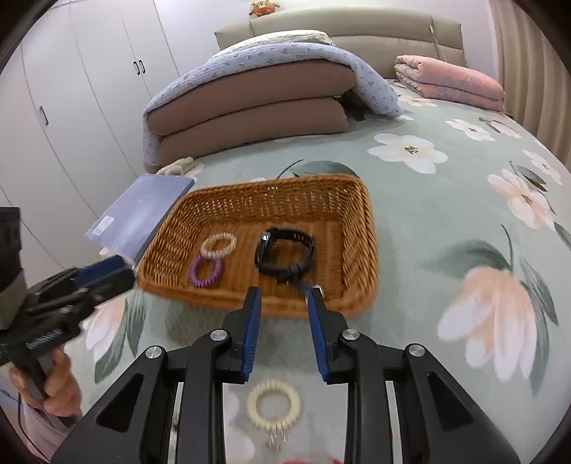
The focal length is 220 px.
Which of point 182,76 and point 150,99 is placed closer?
point 182,76

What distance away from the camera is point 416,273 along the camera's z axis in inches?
8.84

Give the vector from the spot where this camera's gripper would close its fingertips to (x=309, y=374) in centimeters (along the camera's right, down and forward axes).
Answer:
(2.3, 9.5, 5.2)

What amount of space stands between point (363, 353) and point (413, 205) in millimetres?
301

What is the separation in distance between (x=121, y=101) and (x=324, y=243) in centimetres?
152.6

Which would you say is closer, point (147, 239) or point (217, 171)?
point (147, 239)

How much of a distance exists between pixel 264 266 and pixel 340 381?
163 mm

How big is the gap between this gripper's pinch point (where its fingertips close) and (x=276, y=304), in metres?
0.051

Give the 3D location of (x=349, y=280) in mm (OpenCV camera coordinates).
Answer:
(67, 43, 216)

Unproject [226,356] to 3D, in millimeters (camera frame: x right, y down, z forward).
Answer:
(-20, 41, 67)

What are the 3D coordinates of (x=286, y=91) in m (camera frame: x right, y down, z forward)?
(0.005, -0.375, 0.474)

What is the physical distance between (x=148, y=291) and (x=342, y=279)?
0.228 metres

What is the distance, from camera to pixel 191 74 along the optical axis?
1.442 feet

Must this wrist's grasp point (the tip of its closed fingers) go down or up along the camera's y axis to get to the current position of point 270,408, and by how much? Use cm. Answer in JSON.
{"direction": "down", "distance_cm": 12.7}

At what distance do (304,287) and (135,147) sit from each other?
57.68 inches

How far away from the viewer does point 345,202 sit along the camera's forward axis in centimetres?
27.5

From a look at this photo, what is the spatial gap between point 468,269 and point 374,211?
0.535 feet

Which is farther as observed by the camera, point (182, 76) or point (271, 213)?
point (182, 76)

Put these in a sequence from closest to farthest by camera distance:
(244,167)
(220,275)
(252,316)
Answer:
(252,316), (220,275), (244,167)

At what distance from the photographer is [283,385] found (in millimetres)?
179

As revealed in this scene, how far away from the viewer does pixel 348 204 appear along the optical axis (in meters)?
0.270

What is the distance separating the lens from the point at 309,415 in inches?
6.02

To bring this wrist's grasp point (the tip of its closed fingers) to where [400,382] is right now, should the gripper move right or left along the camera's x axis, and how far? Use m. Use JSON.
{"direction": "right", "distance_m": 0.042}

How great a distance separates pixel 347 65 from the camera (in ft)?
1.360

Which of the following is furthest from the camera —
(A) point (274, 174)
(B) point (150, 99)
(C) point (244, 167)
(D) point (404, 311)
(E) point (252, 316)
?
(B) point (150, 99)

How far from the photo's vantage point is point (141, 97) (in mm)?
1059

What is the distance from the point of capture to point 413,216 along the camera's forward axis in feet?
0.928
